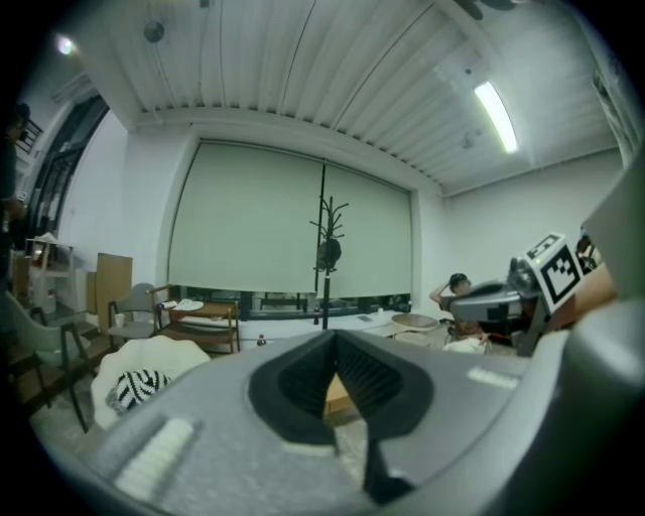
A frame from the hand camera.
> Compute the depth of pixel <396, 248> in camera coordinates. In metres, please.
2.27 m.
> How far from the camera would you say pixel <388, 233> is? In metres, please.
2.22 m.
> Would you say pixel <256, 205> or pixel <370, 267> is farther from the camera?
Pixel <370, 267>.
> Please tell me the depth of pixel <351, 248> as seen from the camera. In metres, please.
1.95 m.
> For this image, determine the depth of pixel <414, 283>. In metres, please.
2.31 m.
